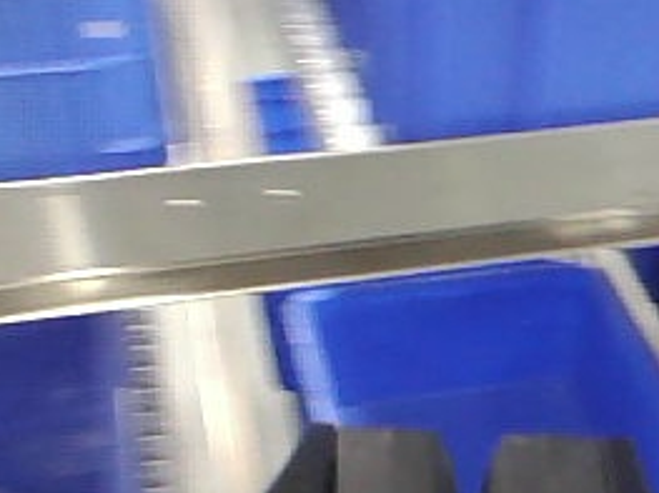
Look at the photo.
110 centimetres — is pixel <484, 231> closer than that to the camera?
Yes
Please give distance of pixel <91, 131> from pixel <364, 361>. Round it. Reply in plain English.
Best guess: 66 centimetres.
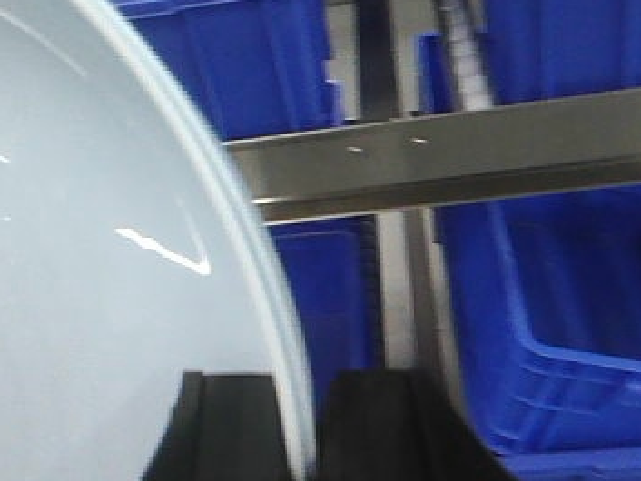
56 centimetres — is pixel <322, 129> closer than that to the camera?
No
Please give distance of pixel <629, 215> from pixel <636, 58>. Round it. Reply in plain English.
Best guess: 28 centimetres.
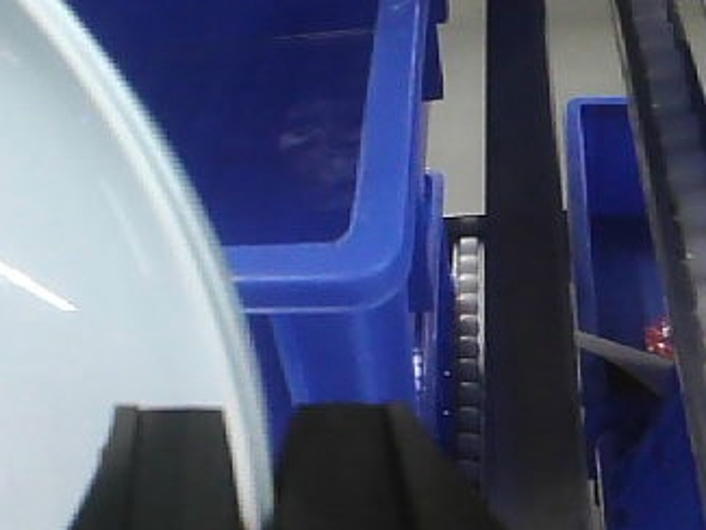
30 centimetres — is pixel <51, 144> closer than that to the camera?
Yes
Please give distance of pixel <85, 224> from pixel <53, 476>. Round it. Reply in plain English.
Best guess: 3 centimetres.
